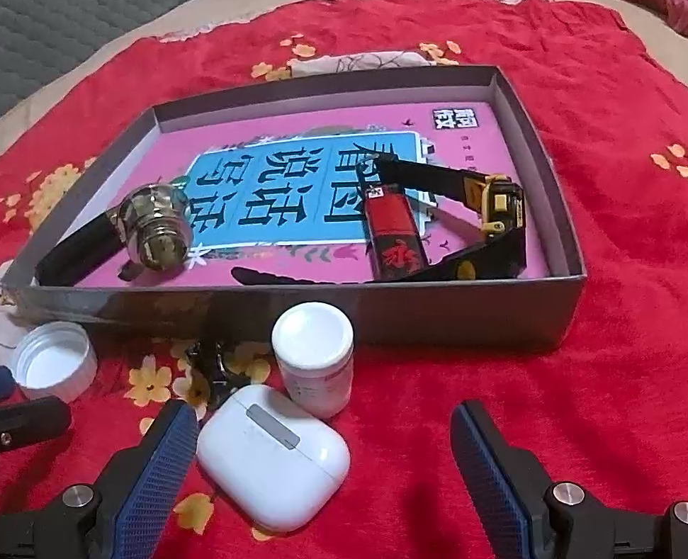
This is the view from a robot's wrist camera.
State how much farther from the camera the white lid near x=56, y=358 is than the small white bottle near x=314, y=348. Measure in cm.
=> Behind the small white bottle near x=314, y=348, at a greater camera distance, sits the white lid near x=56, y=358, by 6.4 centimetres.
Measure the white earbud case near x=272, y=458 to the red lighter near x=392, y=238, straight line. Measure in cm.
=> In the real scene, the white earbud case near x=272, y=458 and the red lighter near x=392, y=238 are separated by 11.1 centimetres, point to point.
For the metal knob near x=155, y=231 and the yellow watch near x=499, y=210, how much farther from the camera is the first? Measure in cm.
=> Compared with the yellow watch near x=499, y=210, the metal knob near x=155, y=231 is farther from the lens by 4.9 centimetres.
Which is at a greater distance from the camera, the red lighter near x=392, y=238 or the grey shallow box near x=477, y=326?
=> Depth comparison of the red lighter near x=392, y=238 and the grey shallow box near x=477, y=326: the farther is the red lighter.
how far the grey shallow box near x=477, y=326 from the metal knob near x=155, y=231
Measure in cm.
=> Measured point to point, the grey shallow box near x=477, y=326 and the metal knob near x=155, y=231 are 16.1 centimetres apart.
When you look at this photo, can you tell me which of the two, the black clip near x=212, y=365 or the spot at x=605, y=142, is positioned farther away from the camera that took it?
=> Seen from the camera, of the black clip near x=212, y=365 and the spot at x=605, y=142 the further one is the spot at x=605, y=142.
